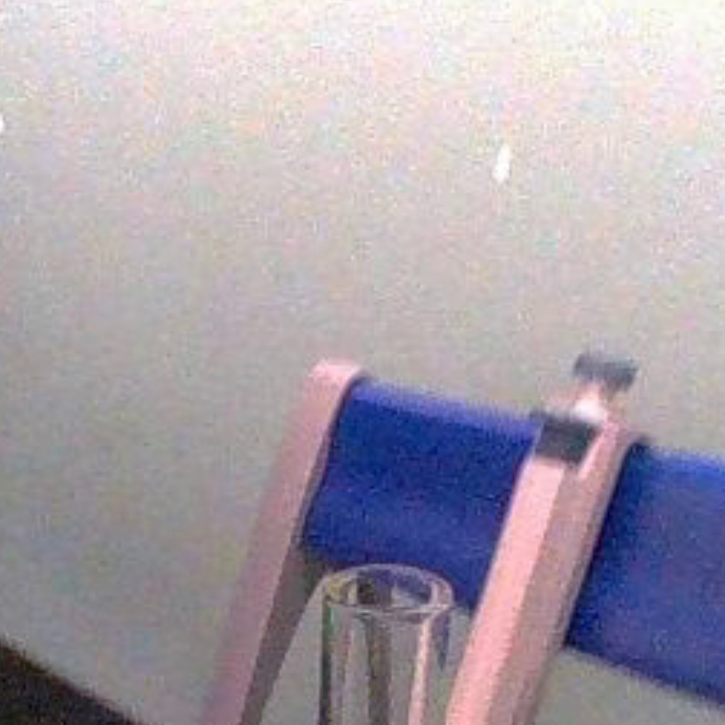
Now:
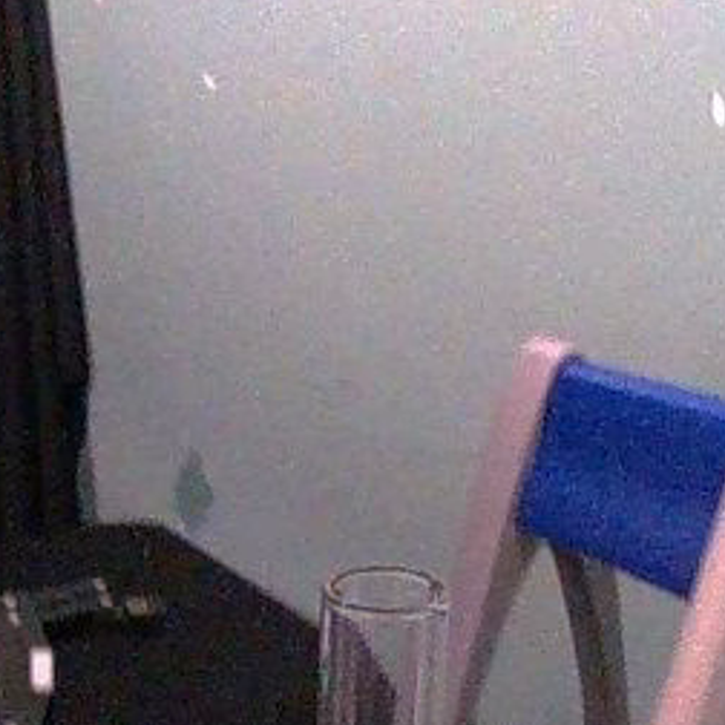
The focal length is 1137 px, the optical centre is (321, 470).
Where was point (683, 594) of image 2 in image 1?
[468, 607]
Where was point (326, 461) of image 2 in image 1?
[101, 514]
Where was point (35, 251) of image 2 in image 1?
out of view
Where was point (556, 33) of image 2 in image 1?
[350, 84]
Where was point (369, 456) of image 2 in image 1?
[147, 507]
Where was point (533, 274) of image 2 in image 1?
[320, 319]
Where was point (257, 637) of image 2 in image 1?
[18, 699]
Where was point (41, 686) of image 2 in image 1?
out of view
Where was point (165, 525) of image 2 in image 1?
out of view
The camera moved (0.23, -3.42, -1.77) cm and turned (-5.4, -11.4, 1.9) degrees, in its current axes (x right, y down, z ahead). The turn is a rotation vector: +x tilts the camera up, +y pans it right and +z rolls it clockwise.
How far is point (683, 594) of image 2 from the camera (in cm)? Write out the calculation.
In image 1: (468, 607)
Lens distortion: small
Without the rotation = (468, 607) rotated by (5.4, 11.4, -1.9) degrees = (709, 494)
Disparity in y = 494 - 594 = -100 px
Pixels from centre = 494 - 470 = 24 px
Depth = (focal length * move down - pixels from centre * move ahead) / disparity = (1137 * (-3.42) - 24 * (-1.77)) / (-100) = (-3888.54 - (-42.48)) / (-100) = -3846.06 / (-100) = 38.5 cm
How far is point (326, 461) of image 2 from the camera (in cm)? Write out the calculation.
In image 1: (101, 514)
Lens distortion: small
Without the rotation = (101, 514) rotated by (5.4, 11.4, -1.9) degrees = (330, 410)
Disparity in y = 410 - 461 = -51 px
Pixels from centre = 410 - 470 = -60 px
Depth = (focal length * move down - pixels from centre * move ahead) / disparity = (1137 * (-3.42) - (-60) * (-1.77)) / (-51) = (-3888.54 - 106.2) / (-51) = -3994.74 / (-51) = 78.3 cm
